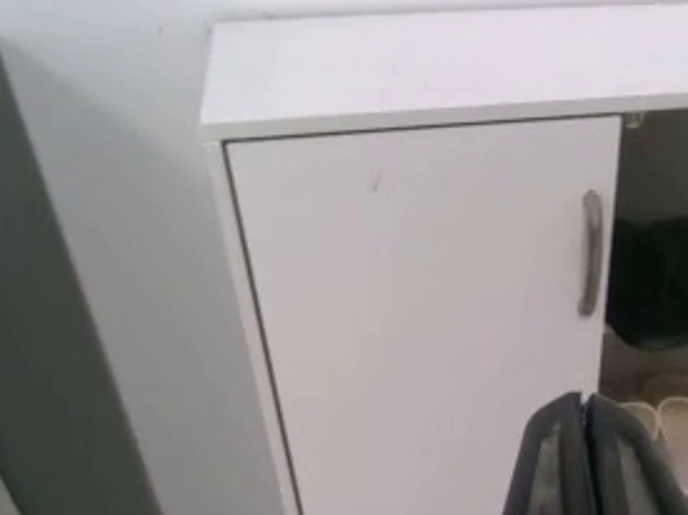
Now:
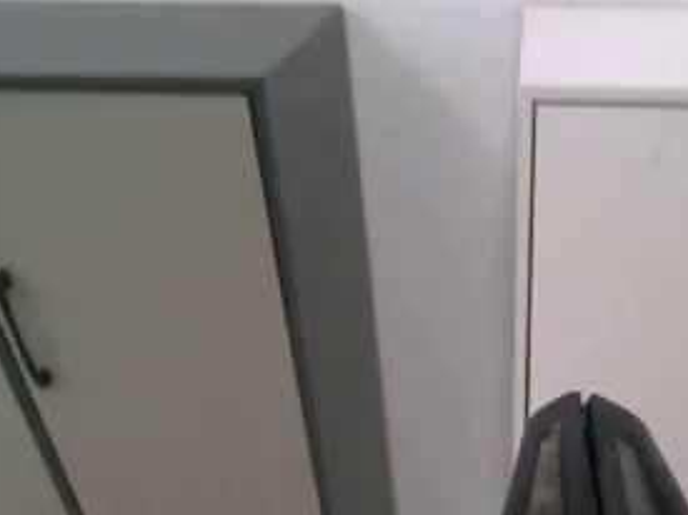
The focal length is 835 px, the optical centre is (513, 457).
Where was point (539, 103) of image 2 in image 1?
[228, 142]
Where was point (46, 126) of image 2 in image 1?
out of view
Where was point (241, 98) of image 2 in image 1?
out of view
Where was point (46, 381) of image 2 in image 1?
out of view
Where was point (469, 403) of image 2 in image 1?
[243, 460]
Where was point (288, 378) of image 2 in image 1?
out of view
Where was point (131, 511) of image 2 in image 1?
out of view
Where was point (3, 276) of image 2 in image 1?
out of view
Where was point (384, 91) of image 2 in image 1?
[66, 132]
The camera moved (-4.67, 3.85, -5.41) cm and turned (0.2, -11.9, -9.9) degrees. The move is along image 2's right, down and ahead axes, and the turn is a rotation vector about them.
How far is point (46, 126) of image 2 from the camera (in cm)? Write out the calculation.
In image 1: out of view, so can't triangulate
Depth ≈ 57.1 cm
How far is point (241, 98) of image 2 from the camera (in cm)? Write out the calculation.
In image 1: out of view, so can't triangulate
Depth ≈ 55.3 cm
